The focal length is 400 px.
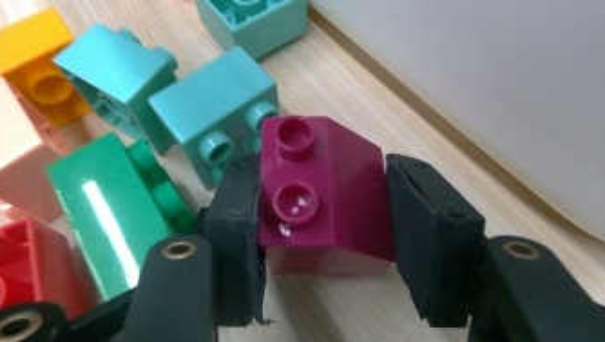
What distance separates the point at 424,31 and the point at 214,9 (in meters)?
0.072

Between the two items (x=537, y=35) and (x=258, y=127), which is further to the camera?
(x=258, y=127)

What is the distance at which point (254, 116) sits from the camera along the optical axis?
0.109 m

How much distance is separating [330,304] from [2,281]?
0.277 feet

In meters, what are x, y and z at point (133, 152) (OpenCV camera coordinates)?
(-0.046, -0.005, 0.104)

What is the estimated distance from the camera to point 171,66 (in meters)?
0.121

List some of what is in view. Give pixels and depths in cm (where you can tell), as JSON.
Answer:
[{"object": "white bin", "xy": [497, 51], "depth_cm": 9.3}, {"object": "magenta sloped brick", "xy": [334, 178]}]

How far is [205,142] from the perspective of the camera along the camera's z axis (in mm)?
104

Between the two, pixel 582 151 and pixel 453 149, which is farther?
pixel 453 149

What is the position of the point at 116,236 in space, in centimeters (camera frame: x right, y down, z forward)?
(-4.3, 1.5, 9.1)

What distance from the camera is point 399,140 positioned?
5.34 inches

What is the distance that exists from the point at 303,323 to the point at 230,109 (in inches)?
2.44

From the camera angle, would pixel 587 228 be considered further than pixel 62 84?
No

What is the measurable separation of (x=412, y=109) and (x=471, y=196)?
0.037m

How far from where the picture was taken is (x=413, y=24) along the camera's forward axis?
4.32 inches

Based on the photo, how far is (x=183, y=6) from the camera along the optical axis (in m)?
0.169

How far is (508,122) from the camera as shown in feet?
0.342

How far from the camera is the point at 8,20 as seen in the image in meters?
0.167
